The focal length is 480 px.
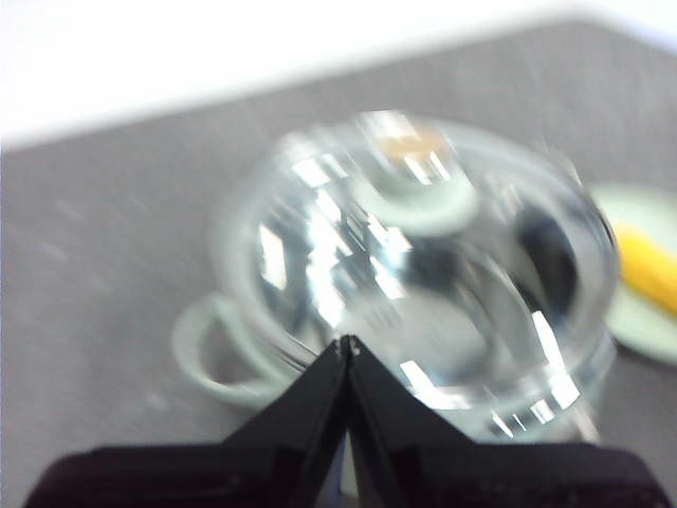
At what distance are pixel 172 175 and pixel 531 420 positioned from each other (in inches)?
20.91

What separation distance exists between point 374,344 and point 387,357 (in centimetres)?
1.4

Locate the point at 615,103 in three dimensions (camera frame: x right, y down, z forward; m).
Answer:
(0.393, -0.222, 0.707)

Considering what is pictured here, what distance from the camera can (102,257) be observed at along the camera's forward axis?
511 millimetres

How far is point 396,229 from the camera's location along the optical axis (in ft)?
0.877

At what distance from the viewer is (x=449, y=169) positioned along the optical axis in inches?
10.15

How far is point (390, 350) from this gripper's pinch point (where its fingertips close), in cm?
25.0

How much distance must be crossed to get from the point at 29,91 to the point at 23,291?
1.105ft

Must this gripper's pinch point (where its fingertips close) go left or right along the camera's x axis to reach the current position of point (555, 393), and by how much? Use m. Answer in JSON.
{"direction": "right", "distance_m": 0.106}

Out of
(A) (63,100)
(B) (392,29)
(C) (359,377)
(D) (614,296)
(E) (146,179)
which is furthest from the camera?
(B) (392,29)

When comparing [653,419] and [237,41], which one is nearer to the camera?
[653,419]

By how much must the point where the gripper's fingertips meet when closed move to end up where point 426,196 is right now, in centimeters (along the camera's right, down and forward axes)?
(4.3, -5.8, 12.6)

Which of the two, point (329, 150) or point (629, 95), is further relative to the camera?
point (629, 95)

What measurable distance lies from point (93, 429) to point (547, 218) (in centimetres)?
36.7

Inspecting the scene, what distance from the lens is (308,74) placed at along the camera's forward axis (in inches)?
32.47

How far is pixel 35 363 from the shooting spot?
0.410 metres

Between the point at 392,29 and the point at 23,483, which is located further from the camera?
the point at 392,29

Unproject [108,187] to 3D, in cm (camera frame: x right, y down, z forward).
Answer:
(-30.1, -8.5, 61.1)

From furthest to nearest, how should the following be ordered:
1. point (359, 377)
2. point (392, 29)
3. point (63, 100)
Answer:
point (392, 29)
point (63, 100)
point (359, 377)

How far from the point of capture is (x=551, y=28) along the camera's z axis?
93.4cm

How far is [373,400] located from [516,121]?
672mm

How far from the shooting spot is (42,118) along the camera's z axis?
0.687m

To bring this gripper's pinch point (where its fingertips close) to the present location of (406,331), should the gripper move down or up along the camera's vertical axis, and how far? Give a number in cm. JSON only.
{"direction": "down", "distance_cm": 3.5}

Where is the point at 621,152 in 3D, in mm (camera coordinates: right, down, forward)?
(349, -129, 612)

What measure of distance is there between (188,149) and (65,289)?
0.271m

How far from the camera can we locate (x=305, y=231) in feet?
1.202

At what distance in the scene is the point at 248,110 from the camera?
2.438ft
